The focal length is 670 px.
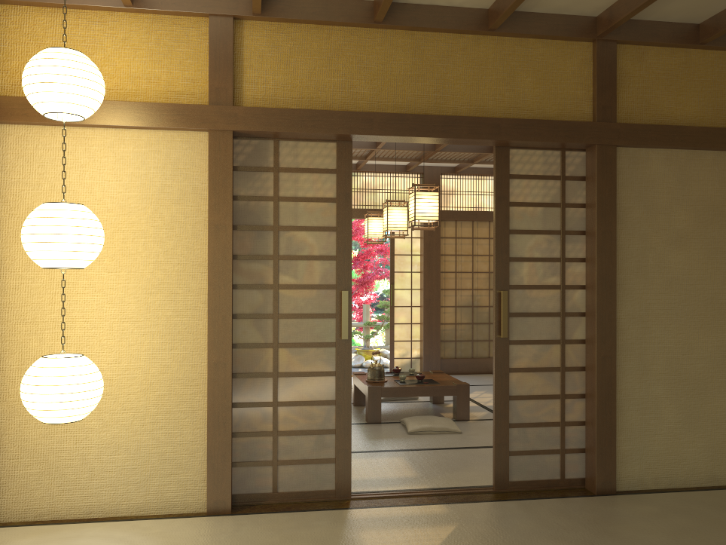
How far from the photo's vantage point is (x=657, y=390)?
4.38 meters

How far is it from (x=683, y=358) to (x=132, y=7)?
4.05m

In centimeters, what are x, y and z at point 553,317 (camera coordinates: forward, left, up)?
(441, -125, -30)

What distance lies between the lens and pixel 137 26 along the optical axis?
12.7 ft

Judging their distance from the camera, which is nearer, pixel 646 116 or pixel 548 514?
pixel 548 514

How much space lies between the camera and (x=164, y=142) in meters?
3.89

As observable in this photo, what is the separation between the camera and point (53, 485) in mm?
3766

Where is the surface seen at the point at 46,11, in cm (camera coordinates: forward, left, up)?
(379, 180, 148)

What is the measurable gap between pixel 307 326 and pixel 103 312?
3.91 ft

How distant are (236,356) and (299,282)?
59 cm

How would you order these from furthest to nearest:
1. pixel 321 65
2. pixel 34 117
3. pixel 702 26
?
1. pixel 702 26
2. pixel 321 65
3. pixel 34 117

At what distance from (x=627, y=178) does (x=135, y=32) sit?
318cm

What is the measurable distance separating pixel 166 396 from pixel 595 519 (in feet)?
8.38

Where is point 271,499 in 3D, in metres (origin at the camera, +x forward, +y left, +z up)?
(4.08, 0.56, -1.39)

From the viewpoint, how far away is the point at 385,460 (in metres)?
5.01

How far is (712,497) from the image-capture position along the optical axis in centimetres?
417

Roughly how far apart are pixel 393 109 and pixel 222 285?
58.6 inches

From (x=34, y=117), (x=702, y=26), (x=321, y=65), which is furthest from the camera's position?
(x=702, y=26)

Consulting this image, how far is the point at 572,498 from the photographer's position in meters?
4.14

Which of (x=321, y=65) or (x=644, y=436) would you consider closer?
(x=321, y=65)

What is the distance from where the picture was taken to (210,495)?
12.7 feet

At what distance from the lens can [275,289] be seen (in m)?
4.10
